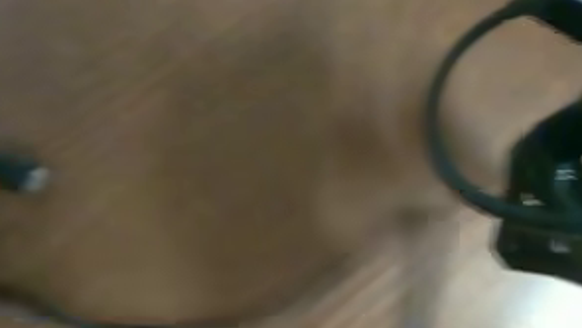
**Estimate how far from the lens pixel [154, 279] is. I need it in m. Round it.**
I'd estimate 0.34 m.

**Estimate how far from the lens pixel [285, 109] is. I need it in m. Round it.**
I'd estimate 0.38 m.

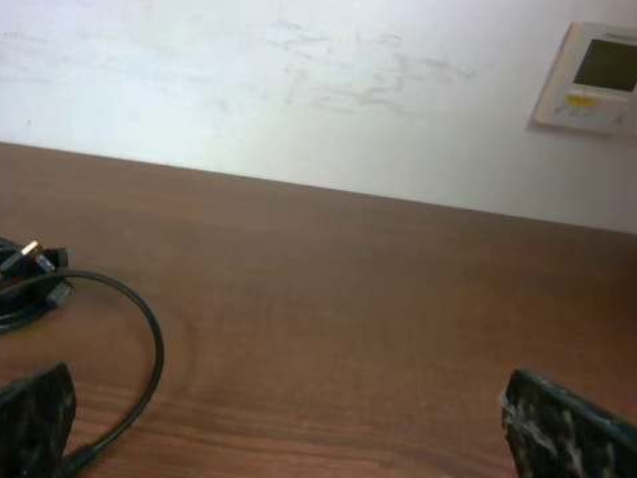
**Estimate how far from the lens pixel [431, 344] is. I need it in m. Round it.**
I'd estimate 0.39 m.

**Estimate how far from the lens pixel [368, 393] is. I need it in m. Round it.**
I'd estimate 0.32 m.

